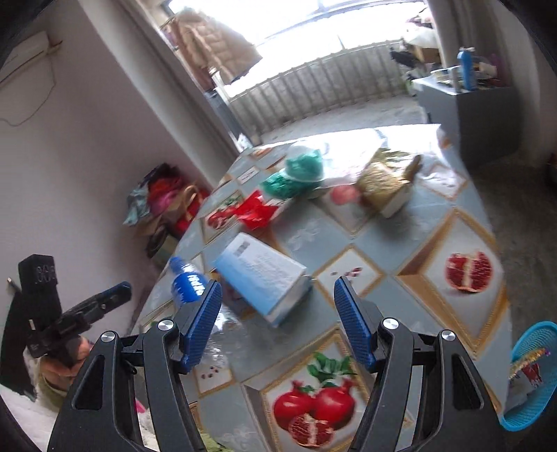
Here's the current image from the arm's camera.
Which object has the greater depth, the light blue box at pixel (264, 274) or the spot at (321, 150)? the spot at (321, 150)
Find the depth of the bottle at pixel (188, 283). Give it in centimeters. approx. 26.6 centimetres
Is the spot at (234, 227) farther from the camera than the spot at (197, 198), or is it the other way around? the spot at (197, 198)
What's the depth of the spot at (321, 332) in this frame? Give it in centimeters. approx. 19.3 centimetres
